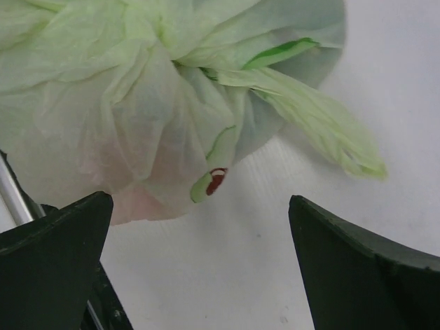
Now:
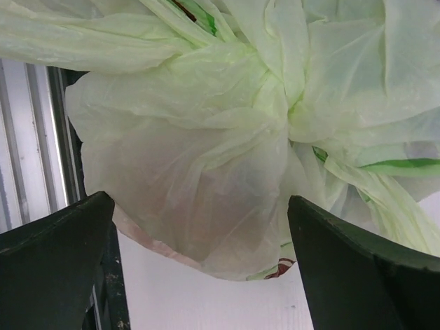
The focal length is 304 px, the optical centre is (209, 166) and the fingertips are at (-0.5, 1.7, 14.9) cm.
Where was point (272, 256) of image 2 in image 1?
[201, 162]
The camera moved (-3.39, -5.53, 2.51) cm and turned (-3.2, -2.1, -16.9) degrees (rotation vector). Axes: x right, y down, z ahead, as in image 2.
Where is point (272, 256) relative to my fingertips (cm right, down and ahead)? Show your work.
Match in image 1: (201, 162)
Lens distortion: small
Without the rotation = (201, 162) rotated by (3.2, 2.1, 16.9) degrees = (216, 145)
Shift in y = 145 - 256 = -111 px
Pixels from centre = 145 - 166 = -21 px
Depth = (focal length * move down - pixels from centre * move ahead) / shift = (304 * (-5.53) - (-21) * 2.51) / (-111) = (-1681.12 - (-52.71)) / (-111) = -1628.41 / (-111) = 14.7 cm
Right of the camera = (x - centre x) * depth / focal length = (272 - 209) * 14.7 / 304 = 3.0 cm
Down from the camera = (y - centre y) * depth / focal length = (256 - 166) * 14.7 / 304 = 4.4 cm
From the fingertips = (right, down, depth) - fingertips = (3.0, 4.4, 14.7) - (-0.5, 1.7, 14.9) = (3.5, 2.7, -0.2) cm
If I closed now, would that point be between the fingertips? maybe
